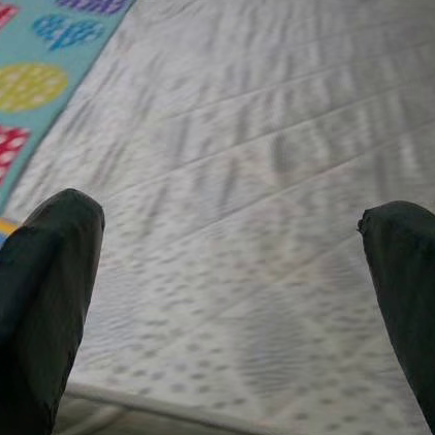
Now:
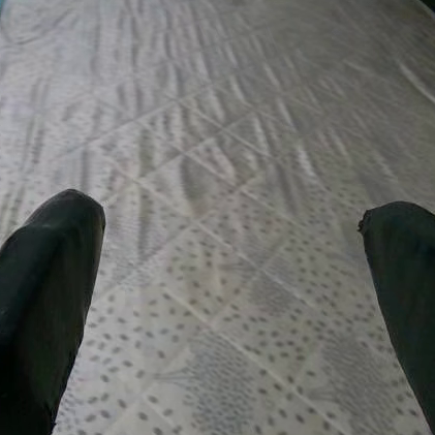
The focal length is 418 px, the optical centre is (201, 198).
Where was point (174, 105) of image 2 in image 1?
[279, 87]
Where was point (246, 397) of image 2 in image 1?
[296, 358]
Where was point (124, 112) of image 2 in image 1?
[230, 88]
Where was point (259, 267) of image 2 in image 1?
[337, 243]
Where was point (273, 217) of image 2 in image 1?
[361, 201]
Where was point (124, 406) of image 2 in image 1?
[178, 334]
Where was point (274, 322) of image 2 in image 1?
[340, 298]
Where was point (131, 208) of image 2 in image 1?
[220, 170]
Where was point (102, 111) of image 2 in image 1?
[210, 85]
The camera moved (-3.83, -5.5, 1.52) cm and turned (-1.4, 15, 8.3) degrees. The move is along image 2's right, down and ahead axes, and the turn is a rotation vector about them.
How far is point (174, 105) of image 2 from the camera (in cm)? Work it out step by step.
Same point in image 1: (279, 87)
Lens distortion: small
Without the rotation = (279, 87) rotated by (1.4, -15, -8.3) degrees = (152, 75)
Shift in y = 75 - 105 = -30 px
Pixels from centre = 75 - 198 = -123 px
Depth = (focal length * move down - pixels from centre * move ahead) / shift = (418 * (-5.5) - (-123) * 1.52) / (-30) = (-2299 - (-186.96)) / (-30) = -2112.04 / (-30) = 70.4 cm
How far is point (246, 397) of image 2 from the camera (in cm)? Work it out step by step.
Same point in image 1: (296, 358)
Lens distortion: small
Without the rotation = (296, 358) rotated by (1.4, -15, -8.3) degrees = (205, 335)
Shift in y = 335 - 397 = -62 px
Pixels from centre = 335 - 198 = 137 px
Depth = (focal length * move down - pixels from centre * move ahead) / shift = (418 * (-5.5) - 137 * 1.52) / (-62) = (-2299 - 208.24) / (-62) = -2507.24 / (-62) = 40.4 cm
